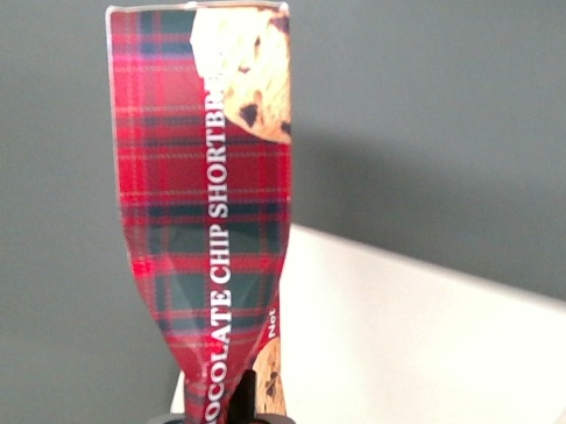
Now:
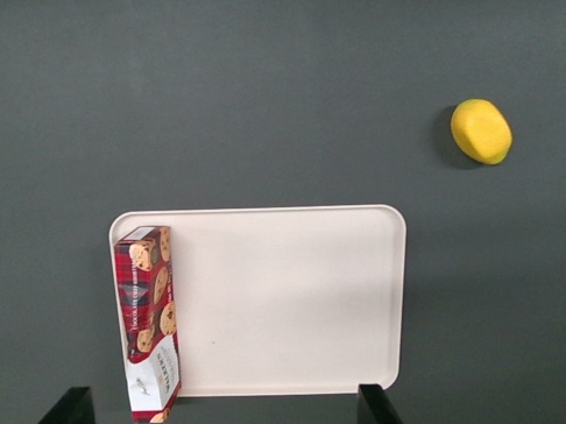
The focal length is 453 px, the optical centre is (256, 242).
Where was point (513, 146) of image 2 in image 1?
out of view
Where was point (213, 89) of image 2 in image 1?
[460, 103]
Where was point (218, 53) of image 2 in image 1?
[497, 51]
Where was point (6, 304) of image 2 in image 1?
[41, 274]
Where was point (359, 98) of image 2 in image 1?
out of view
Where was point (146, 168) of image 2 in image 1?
[306, 176]
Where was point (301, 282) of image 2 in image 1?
[438, 391]
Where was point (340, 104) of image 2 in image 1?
out of view
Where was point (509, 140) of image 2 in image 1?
out of view
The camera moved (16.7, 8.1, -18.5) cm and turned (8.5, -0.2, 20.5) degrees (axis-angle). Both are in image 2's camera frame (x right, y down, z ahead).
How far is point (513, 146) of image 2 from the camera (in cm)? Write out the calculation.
Match in image 1: out of view, so can't triangulate
Estimated depth ≈ 54.4 cm
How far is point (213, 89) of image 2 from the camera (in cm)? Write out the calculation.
Match in image 1: (460, 103)
Lens distortion: small
Without the rotation = (460, 103) rotated by (-8.5, 0.2, -20.5) degrees = (405, 113)
Disparity in x = 405 − 213 = 192 px
Pixels from centre = 405 − 256 = 149 px
Depth = (focal length × move right − pixels from centre × move ahead) ÷ disparity = (453 × 16.7 − 149 × (-18.5)) ÷ 192 = (7565.1 − (-2756.5)) ÷ 192 = 10321.6 ÷ 192 = 53.8 cm
